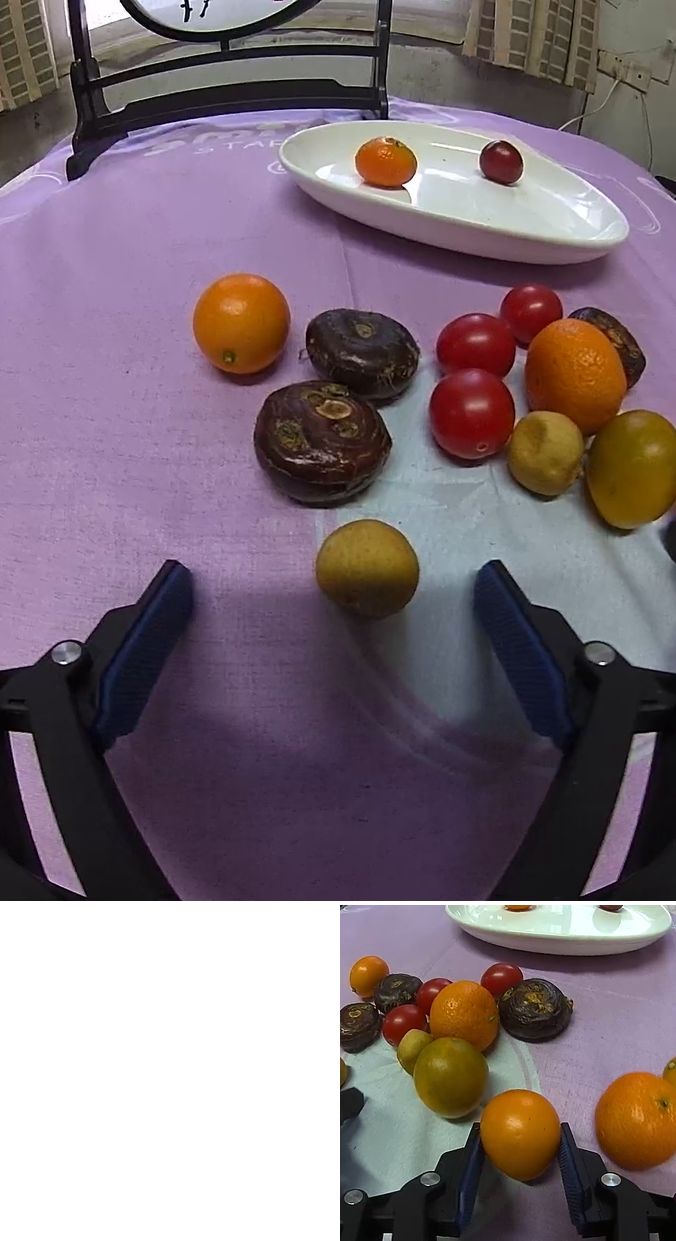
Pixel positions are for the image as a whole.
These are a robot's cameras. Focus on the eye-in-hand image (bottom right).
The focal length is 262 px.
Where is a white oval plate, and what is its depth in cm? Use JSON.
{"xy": [563, 943], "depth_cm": 18.0}
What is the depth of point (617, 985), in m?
0.194
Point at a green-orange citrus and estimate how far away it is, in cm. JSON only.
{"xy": [450, 1077], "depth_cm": 11.2}
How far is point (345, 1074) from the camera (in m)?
0.150
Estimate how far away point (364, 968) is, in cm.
18.7
